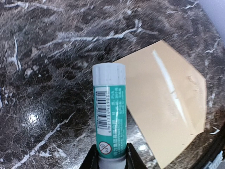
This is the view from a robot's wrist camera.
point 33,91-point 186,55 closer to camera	point 33,91
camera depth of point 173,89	203 millimetres
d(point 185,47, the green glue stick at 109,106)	265 millimetres
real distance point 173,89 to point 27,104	250 millimetres
